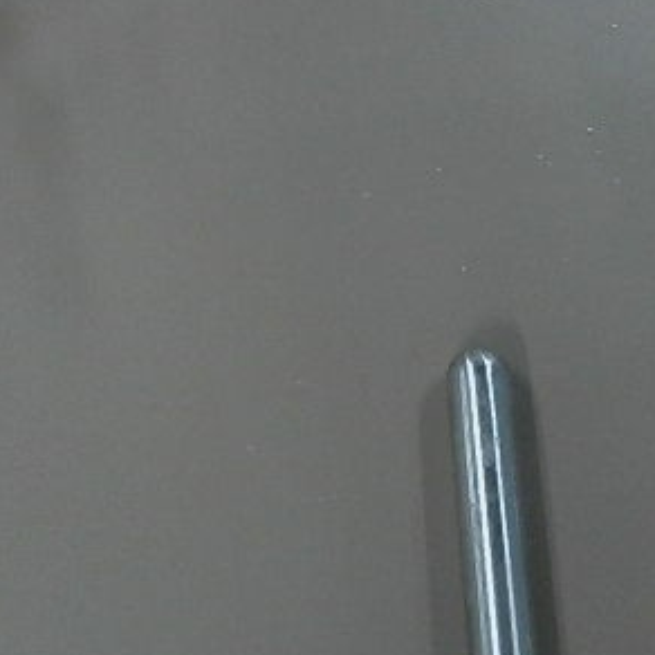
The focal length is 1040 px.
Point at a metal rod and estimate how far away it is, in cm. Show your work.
Pixel: (485, 440)
Edge pixels: (464, 559), (525, 553)
Apparent size = √((525 − 464)² + (559 − 553)²) = 61 px
Actual size ≈ 2.2 cm
Distance = focal length × actual size / apparent size = 1040 × 2.2 / 61 = 37.5 cm
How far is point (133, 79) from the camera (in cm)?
42.3
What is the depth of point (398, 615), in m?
0.380
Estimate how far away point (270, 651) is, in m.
0.373
